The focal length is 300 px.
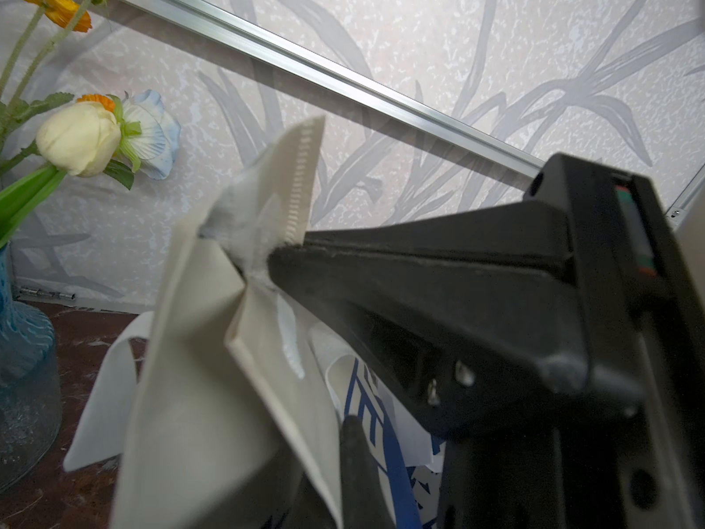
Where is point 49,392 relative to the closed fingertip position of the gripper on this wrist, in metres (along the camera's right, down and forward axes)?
(-0.269, 0.057, 0.160)

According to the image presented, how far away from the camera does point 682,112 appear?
0.59 m

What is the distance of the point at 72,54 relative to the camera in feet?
1.06

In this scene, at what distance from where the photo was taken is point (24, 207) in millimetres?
185

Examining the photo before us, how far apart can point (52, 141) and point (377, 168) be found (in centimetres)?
39.8

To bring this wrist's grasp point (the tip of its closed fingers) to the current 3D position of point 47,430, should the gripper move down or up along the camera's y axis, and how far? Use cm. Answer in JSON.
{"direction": "down", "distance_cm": 9.5}

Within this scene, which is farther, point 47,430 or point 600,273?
point 47,430

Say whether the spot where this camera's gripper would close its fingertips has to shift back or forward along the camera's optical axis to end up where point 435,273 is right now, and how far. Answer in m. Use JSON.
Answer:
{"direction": "back", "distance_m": 0.024}

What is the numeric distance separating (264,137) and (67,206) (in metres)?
0.28

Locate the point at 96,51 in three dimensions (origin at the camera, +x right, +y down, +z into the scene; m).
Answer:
(-0.296, -0.231, 0.329)

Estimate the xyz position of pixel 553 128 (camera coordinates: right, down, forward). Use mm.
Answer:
(357, -228, 542)

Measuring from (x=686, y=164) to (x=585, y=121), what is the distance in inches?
12.17

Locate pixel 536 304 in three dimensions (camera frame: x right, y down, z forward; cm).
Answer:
(3.7, 0.7, 6.1)

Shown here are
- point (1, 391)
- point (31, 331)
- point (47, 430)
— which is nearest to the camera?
point (1, 391)

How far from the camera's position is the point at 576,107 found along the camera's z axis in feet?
1.76

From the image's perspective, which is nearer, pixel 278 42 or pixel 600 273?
pixel 600 273

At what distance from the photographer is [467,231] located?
0.256 ft

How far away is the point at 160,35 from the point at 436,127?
0.37 m

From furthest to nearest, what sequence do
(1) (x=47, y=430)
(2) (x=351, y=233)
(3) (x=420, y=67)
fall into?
(3) (x=420, y=67)
(1) (x=47, y=430)
(2) (x=351, y=233)

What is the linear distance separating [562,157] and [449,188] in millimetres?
479

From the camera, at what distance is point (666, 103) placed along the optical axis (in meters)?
0.58

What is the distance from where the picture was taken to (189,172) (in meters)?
0.41

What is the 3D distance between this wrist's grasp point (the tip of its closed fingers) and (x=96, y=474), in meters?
0.32

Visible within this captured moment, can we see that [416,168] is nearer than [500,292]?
No

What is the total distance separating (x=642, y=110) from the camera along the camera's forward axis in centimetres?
57.1

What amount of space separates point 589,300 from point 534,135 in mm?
594

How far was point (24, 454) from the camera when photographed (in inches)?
9.75
